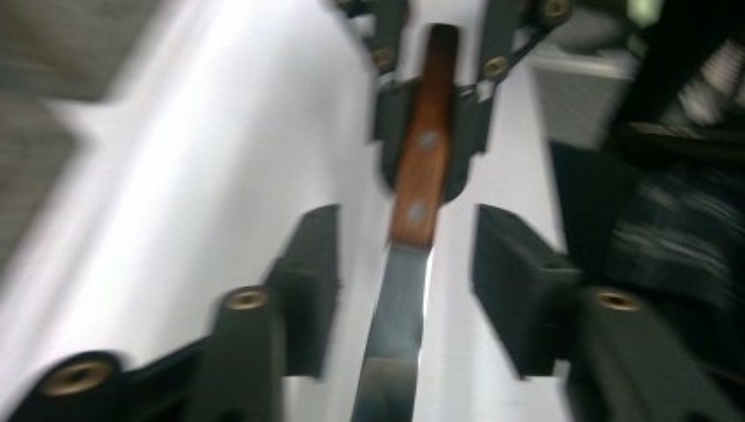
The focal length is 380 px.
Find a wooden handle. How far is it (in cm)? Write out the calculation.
Pixel: (426, 155)
Edges: (408, 132), (450, 139)
Size in the image = sqrt((450 - 408)**2 + (139 - 132)**2) = 43 px
True size ~ 1.4 cm
Distance from the camera = focal length * true size / size in the image = 380 * 1.4 / 43 = 12.4 cm
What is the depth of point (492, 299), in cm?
9.0
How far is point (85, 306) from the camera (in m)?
0.172
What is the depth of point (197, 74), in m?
0.243
